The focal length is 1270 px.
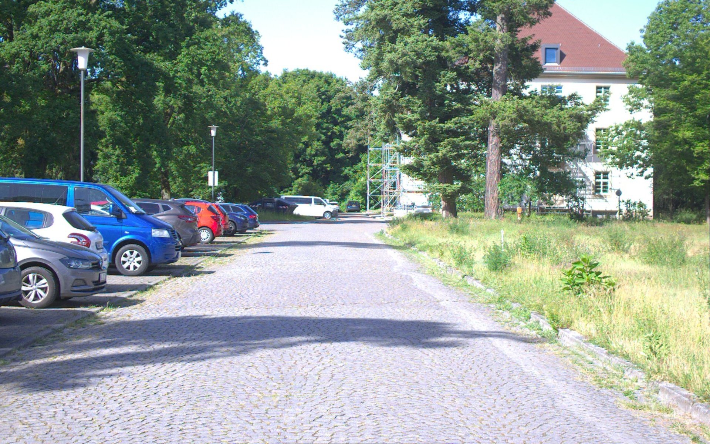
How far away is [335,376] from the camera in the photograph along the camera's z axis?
1082 centimetres

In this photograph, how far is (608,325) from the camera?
535 inches

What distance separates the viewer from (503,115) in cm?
6402

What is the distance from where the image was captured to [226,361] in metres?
11.7

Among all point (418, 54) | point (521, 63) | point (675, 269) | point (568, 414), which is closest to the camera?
point (568, 414)

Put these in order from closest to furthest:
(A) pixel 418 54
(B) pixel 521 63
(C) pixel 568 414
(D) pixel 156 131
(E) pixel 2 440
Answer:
1. (E) pixel 2 440
2. (C) pixel 568 414
3. (A) pixel 418 54
4. (B) pixel 521 63
5. (D) pixel 156 131

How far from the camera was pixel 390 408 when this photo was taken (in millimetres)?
9152

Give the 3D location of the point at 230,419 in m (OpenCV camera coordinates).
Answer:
(-0.83, 1.36, 8.59)

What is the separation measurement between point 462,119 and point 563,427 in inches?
2322

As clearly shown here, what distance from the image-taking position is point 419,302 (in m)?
19.4

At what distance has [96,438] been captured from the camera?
810 centimetres

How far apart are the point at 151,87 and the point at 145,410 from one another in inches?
2707

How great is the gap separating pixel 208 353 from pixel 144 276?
13.4 metres

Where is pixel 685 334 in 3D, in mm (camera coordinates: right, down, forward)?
(3396, 1184, 12951)

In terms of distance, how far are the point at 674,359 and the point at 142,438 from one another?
5.23 m

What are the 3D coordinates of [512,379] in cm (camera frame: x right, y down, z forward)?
(138, 138, 1090)

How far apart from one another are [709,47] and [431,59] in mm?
19008

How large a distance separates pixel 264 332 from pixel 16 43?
6447cm

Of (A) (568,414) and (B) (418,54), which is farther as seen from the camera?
(B) (418,54)

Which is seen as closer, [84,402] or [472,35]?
[84,402]

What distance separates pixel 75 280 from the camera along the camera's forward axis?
1813 centimetres

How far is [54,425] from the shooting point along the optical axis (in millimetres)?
8510

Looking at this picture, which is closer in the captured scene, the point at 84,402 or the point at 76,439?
the point at 76,439
